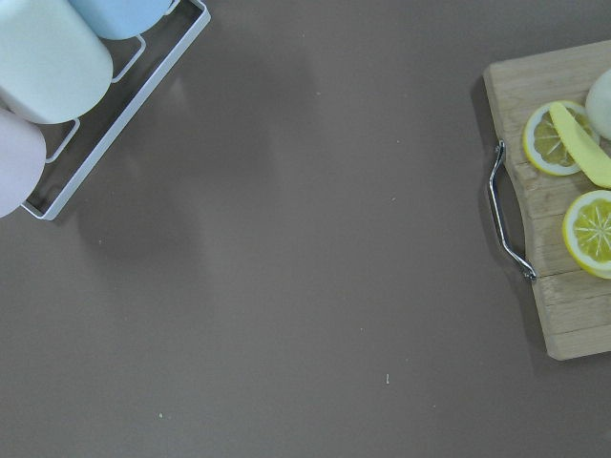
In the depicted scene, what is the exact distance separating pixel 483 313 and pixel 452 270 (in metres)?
0.042

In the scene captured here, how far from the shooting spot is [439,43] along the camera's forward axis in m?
0.377

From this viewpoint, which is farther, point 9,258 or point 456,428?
point 9,258

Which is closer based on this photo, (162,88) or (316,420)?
(316,420)

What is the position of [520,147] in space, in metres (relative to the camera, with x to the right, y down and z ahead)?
(0.170, -0.067, 0.351)

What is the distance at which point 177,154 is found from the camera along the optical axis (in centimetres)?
38.3

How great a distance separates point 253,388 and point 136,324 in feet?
0.368

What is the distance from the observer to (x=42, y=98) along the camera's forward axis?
27.8 centimetres

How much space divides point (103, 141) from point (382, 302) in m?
0.273

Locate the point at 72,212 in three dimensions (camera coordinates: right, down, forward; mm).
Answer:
(-202, -17, 384)

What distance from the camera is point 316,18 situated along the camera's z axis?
1.262ft

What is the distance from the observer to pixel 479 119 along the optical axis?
37.0 cm

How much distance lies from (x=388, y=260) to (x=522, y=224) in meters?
0.113

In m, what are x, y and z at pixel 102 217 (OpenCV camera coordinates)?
(-0.175, -0.013, 0.382)

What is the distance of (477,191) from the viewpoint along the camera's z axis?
1.201 feet

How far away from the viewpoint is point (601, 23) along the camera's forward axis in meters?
0.371

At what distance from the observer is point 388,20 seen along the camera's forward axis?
0.381 metres

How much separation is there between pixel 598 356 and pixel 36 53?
0.449 metres

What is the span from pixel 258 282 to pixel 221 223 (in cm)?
5.9

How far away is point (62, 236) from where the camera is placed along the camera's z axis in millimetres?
383

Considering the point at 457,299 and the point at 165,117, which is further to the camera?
the point at 165,117
